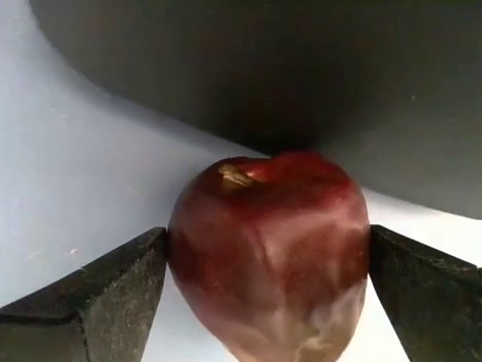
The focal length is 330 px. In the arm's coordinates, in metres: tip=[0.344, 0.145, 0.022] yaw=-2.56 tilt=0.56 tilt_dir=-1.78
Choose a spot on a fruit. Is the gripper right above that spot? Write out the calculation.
Fruit: at (269, 222)
Where the gripper would land: (263, 244)
Error right in the picture ≈ -0.010 m
Error up in the picture ≈ 0.009 m
Picture right, in the arm's axes = (cos(yaw), sin(yaw)) = (cos(-2.56), sin(-2.56)) = (-0.836, -0.549)
Picture up, in the arm's axes = (-sin(yaw), cos(yaw)) = (0.549, -0.836)
Move = error right * picture right + error up * picture up = -0.010 * (-0.836, -0.549) + 0.009 * (0.549, -0.836) = (0.013, -0.002) m
Goal = tip + move = (0.344, 0.145) + (0.013, -0.002) = (0.357, 0.143) m
Length of the move = sqrt(0.013^2 + (-0.002)^2) = 0.013 m
Lined up (within 0.02 m)? 0.013 < 0.02, so yes
